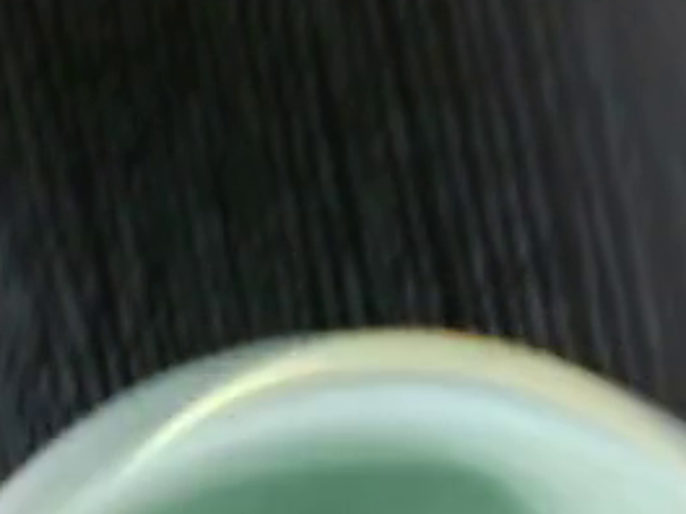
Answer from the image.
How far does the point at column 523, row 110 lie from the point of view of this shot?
309 millimetres.
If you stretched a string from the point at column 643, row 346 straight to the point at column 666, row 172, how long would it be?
34 millimetres.
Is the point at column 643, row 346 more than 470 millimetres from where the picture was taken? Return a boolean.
False
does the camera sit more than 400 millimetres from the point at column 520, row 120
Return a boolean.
False
